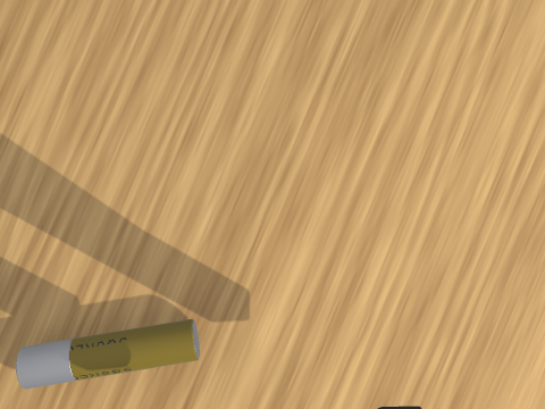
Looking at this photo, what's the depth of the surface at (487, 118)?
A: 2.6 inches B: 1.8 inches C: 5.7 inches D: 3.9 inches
C: 5.7 inches
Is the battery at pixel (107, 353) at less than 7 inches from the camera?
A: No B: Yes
B: Yes
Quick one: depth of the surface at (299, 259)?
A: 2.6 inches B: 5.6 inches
B: 5.6 inches
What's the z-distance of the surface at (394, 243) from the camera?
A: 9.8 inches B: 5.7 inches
B: 5.7 inches
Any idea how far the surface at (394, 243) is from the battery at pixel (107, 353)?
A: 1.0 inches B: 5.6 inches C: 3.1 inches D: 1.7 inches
C: 3.1 inches
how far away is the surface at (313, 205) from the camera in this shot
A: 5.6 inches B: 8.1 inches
A: 5.6 inches
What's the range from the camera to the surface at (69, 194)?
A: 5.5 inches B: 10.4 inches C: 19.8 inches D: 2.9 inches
A: 5.5 inches
